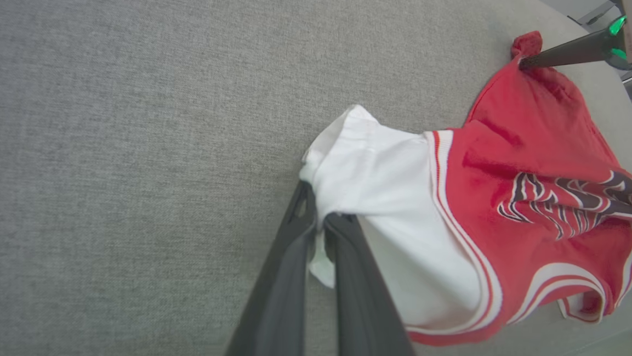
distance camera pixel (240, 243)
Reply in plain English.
Looks like 14 cm.
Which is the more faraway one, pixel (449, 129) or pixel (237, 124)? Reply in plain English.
My answer is pixel (449, 129).
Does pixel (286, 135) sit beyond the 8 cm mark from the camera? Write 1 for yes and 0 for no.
1
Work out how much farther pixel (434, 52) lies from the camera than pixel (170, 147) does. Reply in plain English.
I'd say 9 cm.
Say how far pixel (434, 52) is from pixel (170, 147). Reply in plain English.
About 22 cm apart.
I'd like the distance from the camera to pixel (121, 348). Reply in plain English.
Maybe 12 cm.
